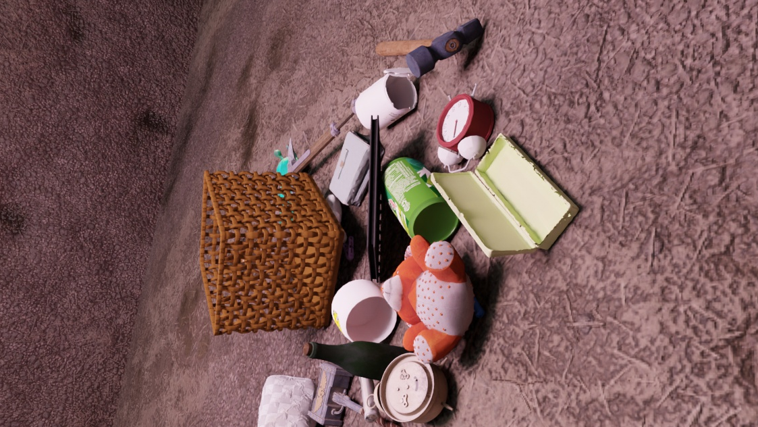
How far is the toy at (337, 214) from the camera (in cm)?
122.3
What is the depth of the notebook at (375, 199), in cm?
103.0
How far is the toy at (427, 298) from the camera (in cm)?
86.0
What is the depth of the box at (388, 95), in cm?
109.3
